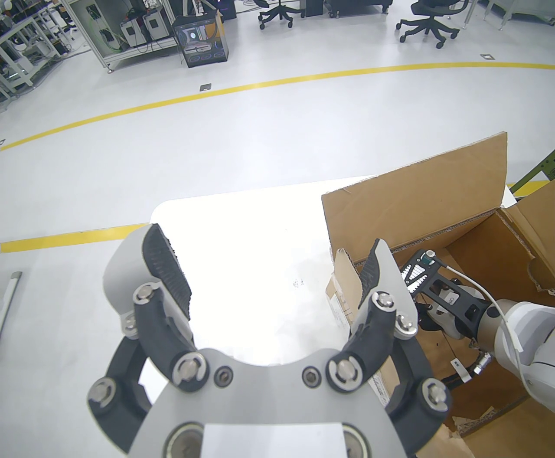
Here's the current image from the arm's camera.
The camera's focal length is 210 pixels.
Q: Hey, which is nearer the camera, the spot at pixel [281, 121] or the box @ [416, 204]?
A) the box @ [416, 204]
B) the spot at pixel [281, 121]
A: A) the box @ [416, 204]
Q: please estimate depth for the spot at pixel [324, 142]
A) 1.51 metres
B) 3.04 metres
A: A) 1.51 metres
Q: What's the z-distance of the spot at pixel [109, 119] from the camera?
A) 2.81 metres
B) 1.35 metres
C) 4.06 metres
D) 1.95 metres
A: D) 1.95 metres
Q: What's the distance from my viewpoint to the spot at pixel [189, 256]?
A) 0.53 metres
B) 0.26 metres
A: A) 0.53 metres
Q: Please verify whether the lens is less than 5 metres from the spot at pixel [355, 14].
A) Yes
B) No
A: A) Yes
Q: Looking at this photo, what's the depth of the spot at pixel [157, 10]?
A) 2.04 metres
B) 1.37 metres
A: A) 2.04 metres
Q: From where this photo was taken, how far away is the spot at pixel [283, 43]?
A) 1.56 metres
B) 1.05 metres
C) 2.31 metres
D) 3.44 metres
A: C) 2.31 metres
